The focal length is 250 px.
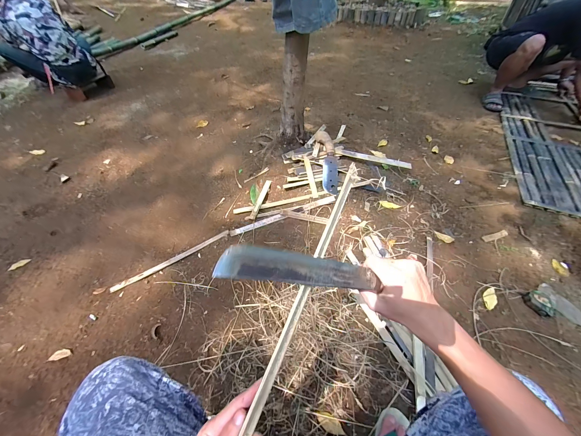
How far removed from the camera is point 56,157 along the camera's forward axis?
1.53m

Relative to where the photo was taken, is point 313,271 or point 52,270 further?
point 52,270

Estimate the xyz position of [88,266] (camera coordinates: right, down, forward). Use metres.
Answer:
(-0.816, 0.196, 0.999)

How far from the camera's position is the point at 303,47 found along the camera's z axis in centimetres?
100.3

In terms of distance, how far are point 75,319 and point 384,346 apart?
1.06m

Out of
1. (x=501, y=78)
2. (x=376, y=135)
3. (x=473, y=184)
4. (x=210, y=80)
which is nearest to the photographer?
(x=473, y=184)

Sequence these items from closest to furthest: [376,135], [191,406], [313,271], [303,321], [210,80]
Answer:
[313,271] < [191,406] < [303,321] < [376,135] < [210,80]

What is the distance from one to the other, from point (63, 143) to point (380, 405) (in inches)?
88.82

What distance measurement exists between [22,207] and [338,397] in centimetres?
166.7

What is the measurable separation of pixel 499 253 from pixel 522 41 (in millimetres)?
1667

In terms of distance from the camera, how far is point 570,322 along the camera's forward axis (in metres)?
0.85

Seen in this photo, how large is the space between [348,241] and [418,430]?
0.67 meters

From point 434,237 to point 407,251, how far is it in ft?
0.53

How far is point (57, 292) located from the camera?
0.92 m

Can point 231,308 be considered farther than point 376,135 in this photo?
No

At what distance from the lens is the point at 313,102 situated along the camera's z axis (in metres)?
2.06

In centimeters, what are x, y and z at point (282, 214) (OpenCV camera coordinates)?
(-3.3, -1.5, 109.2)

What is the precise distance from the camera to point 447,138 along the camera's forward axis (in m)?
1.70

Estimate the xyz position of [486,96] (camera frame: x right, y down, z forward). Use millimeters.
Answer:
(1595, -990, 2008)

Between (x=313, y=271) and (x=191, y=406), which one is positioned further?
(x=191, y=406)

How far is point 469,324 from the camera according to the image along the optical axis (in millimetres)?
843

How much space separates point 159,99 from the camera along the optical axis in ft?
7.15

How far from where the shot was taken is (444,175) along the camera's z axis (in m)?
1.40
